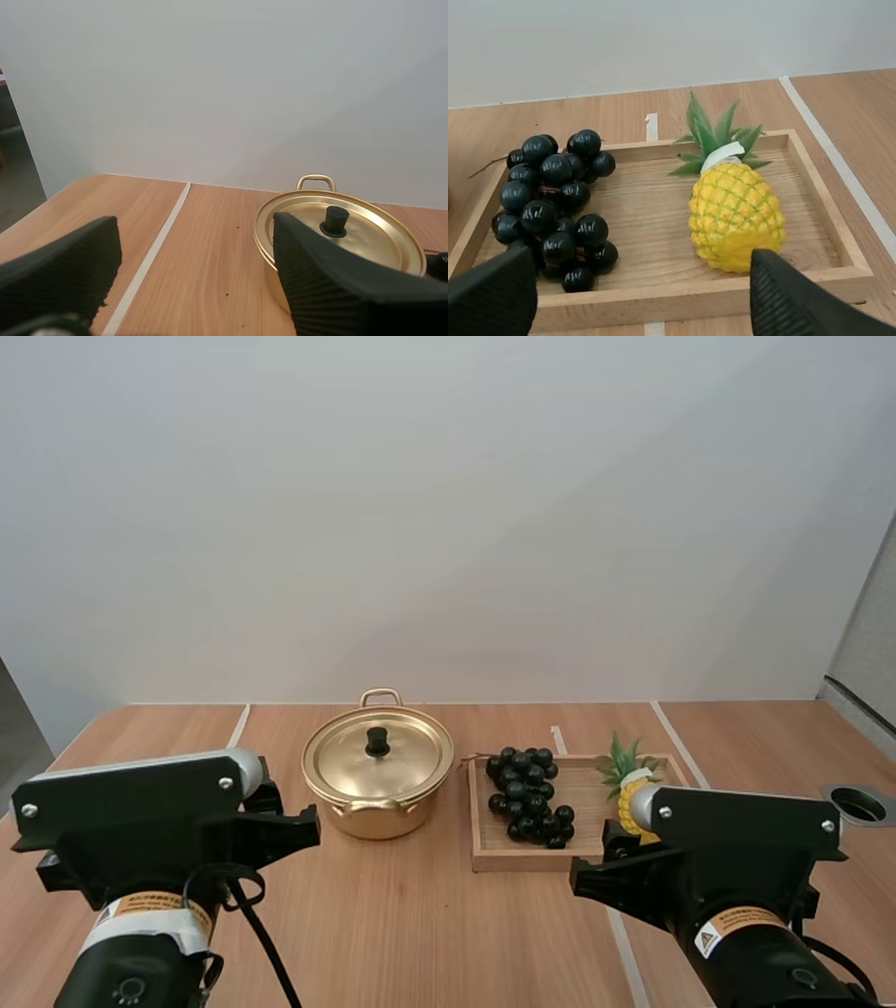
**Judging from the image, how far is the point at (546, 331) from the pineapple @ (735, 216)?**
13.2 centimetres.

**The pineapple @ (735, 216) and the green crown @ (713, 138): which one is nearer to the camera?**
The pineapple.

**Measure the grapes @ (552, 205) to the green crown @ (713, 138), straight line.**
12.1 centimetres.

